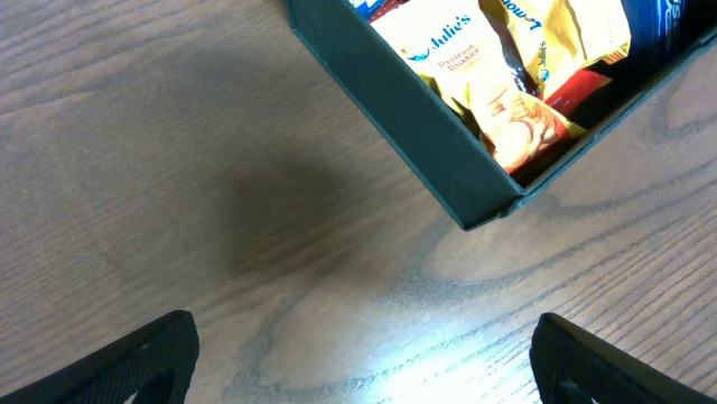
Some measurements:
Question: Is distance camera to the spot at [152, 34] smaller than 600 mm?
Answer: Yep

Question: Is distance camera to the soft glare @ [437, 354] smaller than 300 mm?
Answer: Yep

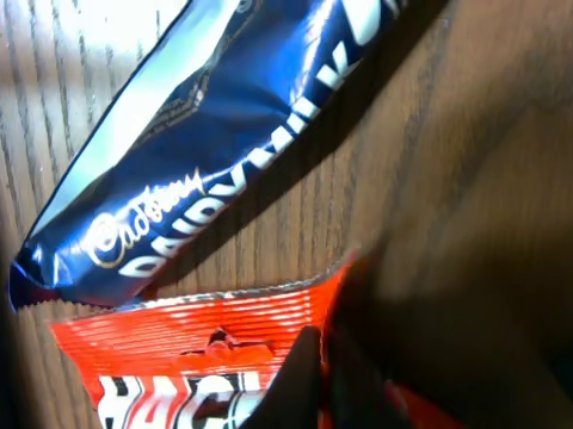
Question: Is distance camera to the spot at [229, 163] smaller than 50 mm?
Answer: Nope

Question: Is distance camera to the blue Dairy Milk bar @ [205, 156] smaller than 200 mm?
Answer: Yep

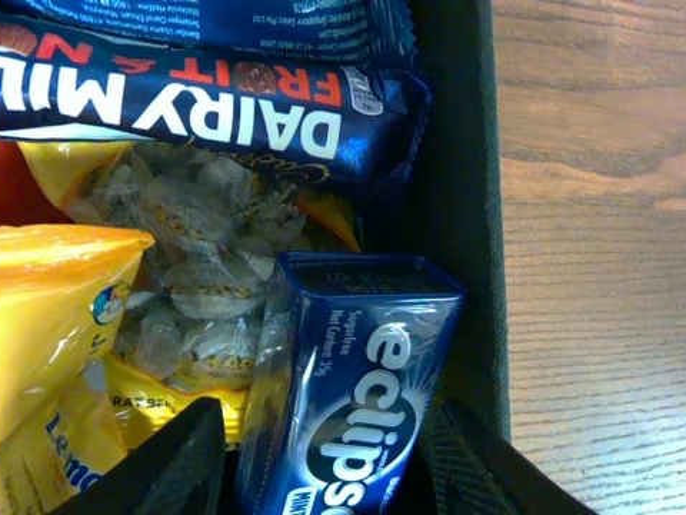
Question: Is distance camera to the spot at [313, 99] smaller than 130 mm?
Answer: Yep

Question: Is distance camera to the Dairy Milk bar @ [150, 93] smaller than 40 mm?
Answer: Nope

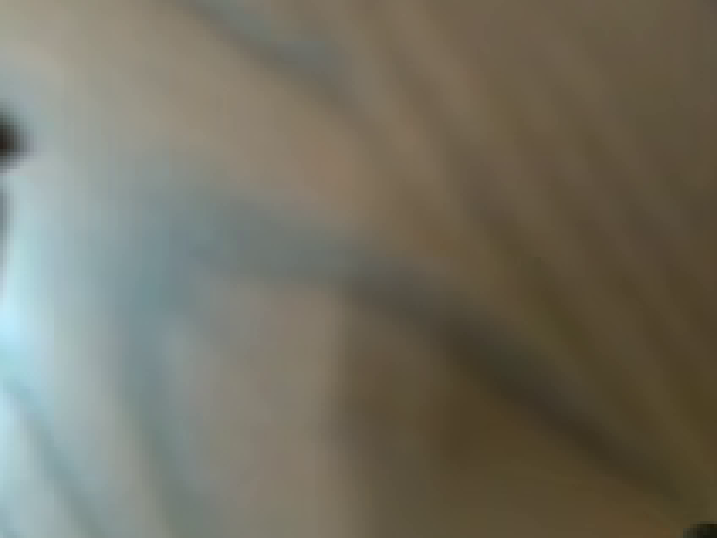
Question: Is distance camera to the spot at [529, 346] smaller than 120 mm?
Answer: Nope

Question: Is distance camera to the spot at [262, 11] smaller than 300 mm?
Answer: Yep

